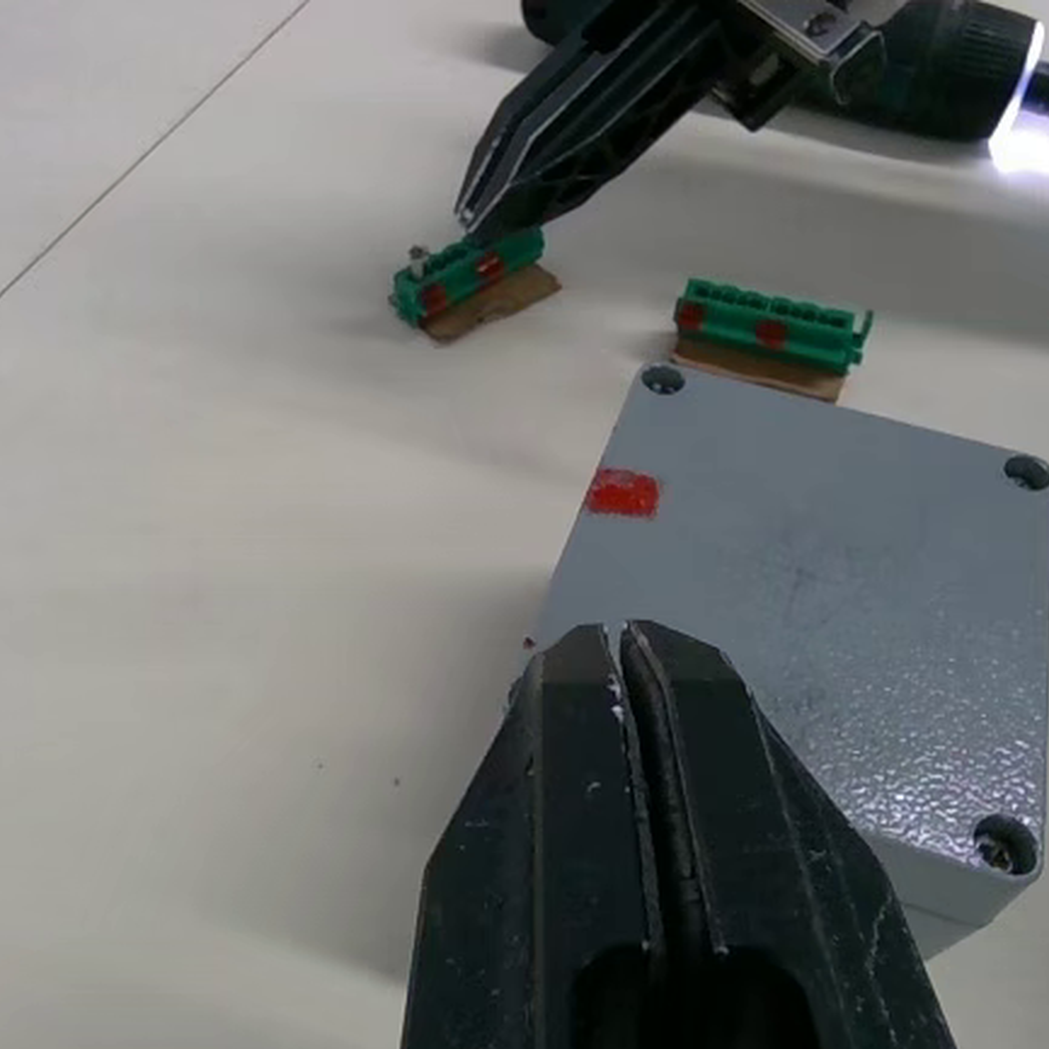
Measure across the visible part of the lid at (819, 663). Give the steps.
Actual size ≈ 7.1 cm
Endpoints: (546, 593), (1047, 723)
Size in pixels = √((1047 − 546)² + (723 − 593)²) = 518 px
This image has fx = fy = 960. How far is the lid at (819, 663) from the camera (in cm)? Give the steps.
Distance = focal length × actual size / size in pixels = 960 × 7.1 / 518 = 13.2 cm
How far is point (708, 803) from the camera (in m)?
0.065
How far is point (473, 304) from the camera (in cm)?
24.7
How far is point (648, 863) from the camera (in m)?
0.063
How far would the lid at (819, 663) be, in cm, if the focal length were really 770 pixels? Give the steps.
Distance = focal length × actual size / size in pixels = 770 × 7.1 / 518 = 10.6 cm
